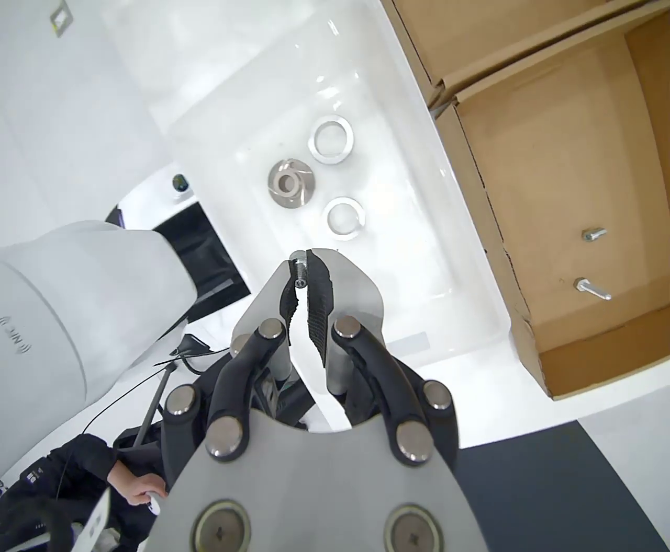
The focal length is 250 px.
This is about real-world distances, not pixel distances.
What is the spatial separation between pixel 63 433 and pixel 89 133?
6.298 ft

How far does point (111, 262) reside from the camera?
0.308 metres

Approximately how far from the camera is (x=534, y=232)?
0.851 ft

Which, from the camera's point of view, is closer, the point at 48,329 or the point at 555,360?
the point at 48,329

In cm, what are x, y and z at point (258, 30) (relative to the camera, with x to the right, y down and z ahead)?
(-6.4, -25.2, 25.3)

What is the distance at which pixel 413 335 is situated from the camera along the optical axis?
32.7cm

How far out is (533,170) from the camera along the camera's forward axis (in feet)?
0.797

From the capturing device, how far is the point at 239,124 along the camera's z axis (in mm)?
288

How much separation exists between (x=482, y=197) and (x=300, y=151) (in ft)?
0.634

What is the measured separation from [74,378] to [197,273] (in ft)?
1.804

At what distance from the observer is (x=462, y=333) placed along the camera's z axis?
312 mm

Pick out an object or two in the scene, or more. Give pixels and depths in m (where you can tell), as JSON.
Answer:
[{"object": "clear plastic tray", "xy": [414, 262]}, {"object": "short bolt", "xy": [593, 233]}, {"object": "flat metal ring", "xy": [343, 217]}, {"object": "small silver bolt", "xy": [298, 272], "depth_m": 0.127}, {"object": "round flanged disc", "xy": [292, 184], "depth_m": 0.281}, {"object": "longer bolt", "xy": [591, 288]}]

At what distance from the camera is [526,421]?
13.02 inches

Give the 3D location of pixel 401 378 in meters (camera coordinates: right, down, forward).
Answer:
(0.023, 0.032, 0.071)

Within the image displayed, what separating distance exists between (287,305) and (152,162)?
1223mm

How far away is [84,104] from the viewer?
1.027 m

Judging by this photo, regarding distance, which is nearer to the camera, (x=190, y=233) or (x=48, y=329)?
(x=48, y=329)

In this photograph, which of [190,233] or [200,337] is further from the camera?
[200,337]
